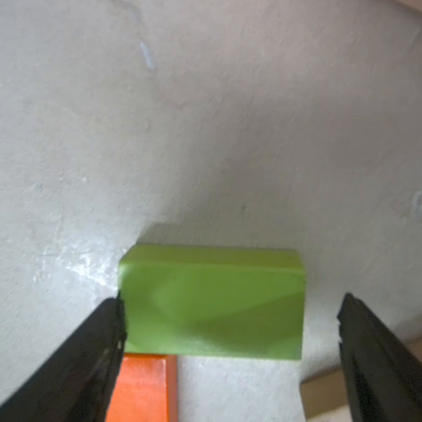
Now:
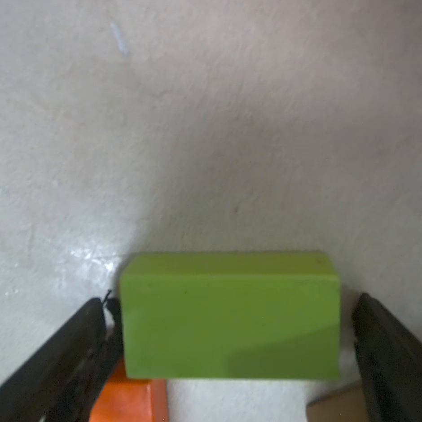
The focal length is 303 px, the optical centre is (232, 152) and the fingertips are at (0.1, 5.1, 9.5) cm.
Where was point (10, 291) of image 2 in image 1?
[37, 276]
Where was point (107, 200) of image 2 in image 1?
[130, 196]
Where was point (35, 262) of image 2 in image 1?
[62, 250]
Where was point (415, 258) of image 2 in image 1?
[396, 254]
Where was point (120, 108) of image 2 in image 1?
[145, 116]
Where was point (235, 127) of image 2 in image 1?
[244, 136]
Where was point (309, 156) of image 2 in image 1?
[307, 163]
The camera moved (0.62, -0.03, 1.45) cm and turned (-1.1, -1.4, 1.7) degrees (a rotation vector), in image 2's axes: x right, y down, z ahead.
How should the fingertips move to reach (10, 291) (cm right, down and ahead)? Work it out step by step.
Same point in image 1: (37, 276)
Lens distortion: small
Without the rotation = (37, 276) rotated by (1.1, 1.4, -1.7) degrees = (52, 273)
Shift in x = 52 - 10 = 42 px
Pixels from centre = 52 - 232 = -180 px
Depth = (focal length × move right - pixels from centre × move ahead) / shift = (303 × 0.62 - (-180) × 1.45) / 42 = (187.86 - (-261)) / 42 = 448.86 / 42 = 10.7 cm
Right of the camera ≈ -7.9 cm
Down from the camera ≈ 4.6 cm
From the fingertips = (right, down, depth) - fingertips = (-7.9, 4.6, 10.7) - (0.1, 5.1, 9.5) = (-8.0, -0.5, 1.2) cm
Between the fingers? no
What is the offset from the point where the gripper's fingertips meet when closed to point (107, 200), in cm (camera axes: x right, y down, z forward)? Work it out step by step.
Same point in image 1: (130, 196)
Lens distortion: small
Without the rotation = (130, 196) rotated by (1.1, 1.4, -1.7) degrees = (140, 193)
Shift in x = 140 - 107 = 33 px
Pixels from centre = 140 - 232 = -92 px
Depth = (focal length × move right - pixels from centre × move ahead) / shift = (303 × 0.62 - (-92) × 1.45) / 33 = (187.86 - (-133.4)) / 33 = 321.26 / 33 = 9.7 cm
Right of the camera = (x - centre x) × depth / focal length = (107 - 232) × 9.7 / 303 = -4.0 cm
Down from the camera = (y - centre y) × depth / focal length = (200 - 152) × 9.7 / 303 = 1.5 cm
From the fingertips = (right, down, depth) - fingertips = (-4.0, 1.5, 9.7) - (0.1, 5.1, 9.5) = (-4.1, -3.6, 0.2) cm
Between the fingers? no
